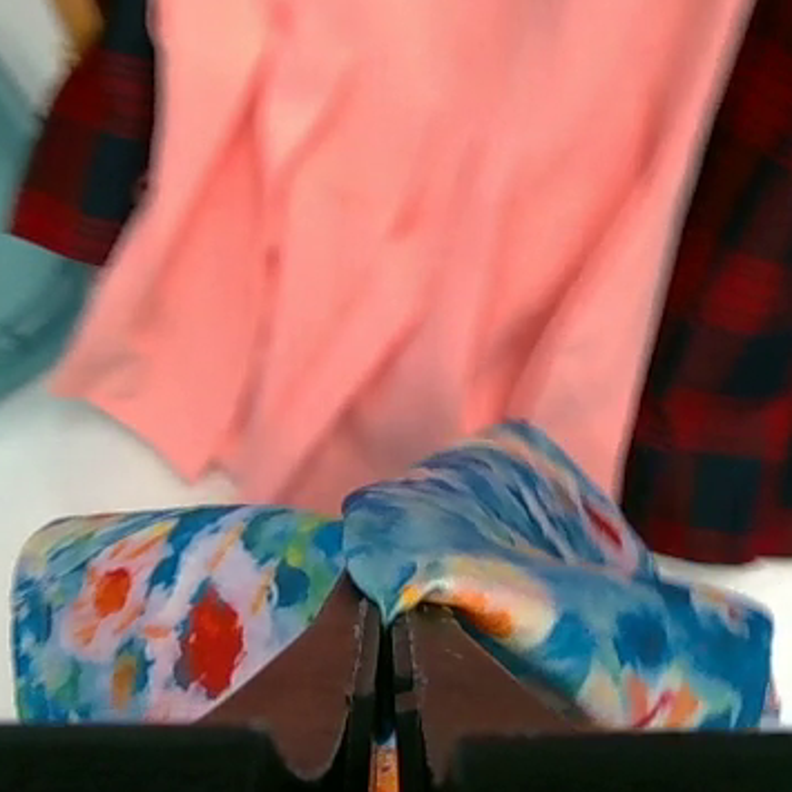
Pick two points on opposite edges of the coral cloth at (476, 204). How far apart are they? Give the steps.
True size ≈ 24.2 cm
Endpoints: (167, 138), (671, 247)
Size in the image = √((671 − 167)² + (247 − 138)²) = 516 px
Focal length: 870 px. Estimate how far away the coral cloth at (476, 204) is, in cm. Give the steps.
Depth = focal length × true size / size in the image = 870 × 24.2 / 516 = 40.8 cm
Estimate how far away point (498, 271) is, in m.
0.38
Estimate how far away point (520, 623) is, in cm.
12.2
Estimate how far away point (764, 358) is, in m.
0.44
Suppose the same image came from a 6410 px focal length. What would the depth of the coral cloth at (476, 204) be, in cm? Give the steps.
Depth = focal length × true size / size in the image = 6410 × 24.2 / 516 = 300.6 cm
